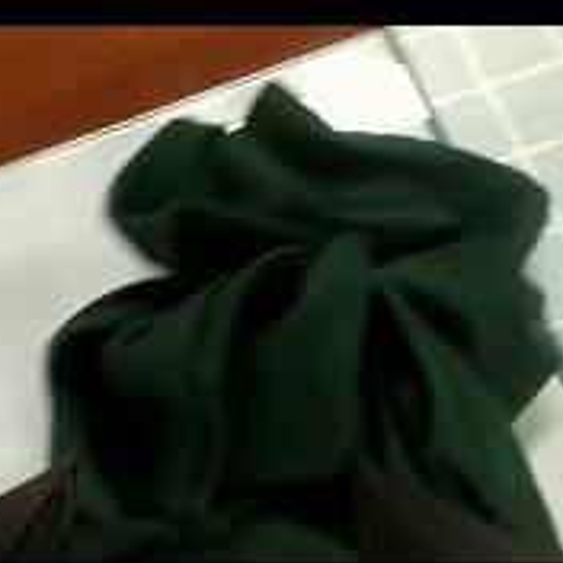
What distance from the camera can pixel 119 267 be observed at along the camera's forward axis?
405 millimetres

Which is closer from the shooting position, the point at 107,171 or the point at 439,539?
the point at 439,539

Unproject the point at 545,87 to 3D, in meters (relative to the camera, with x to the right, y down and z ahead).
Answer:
(0.153, -0.112, 0.457)

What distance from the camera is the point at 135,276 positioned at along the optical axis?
0.40 metres

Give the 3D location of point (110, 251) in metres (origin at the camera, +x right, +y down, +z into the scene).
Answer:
(-0.096, -0.017, 0.409)

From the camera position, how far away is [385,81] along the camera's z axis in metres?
0.47

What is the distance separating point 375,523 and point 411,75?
0.35m

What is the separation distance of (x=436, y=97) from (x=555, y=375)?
17.9cm

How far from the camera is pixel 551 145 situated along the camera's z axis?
435 millimetres

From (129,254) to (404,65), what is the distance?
20.3 cm

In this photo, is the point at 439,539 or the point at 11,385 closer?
the point at 439,539

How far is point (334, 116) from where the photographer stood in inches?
17.89

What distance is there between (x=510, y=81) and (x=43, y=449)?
1.119ft

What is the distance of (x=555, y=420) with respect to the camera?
0.37 meters

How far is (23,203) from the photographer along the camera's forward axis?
1.366 feet

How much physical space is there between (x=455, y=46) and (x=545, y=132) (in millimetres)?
80

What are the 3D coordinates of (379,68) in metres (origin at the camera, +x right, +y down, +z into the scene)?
(0.059, -0.130, 0.468)

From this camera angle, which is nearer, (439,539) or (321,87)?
(439,539)

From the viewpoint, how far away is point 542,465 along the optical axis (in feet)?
1.18

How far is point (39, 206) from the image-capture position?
416 mm

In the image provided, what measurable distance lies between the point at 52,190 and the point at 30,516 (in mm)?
303
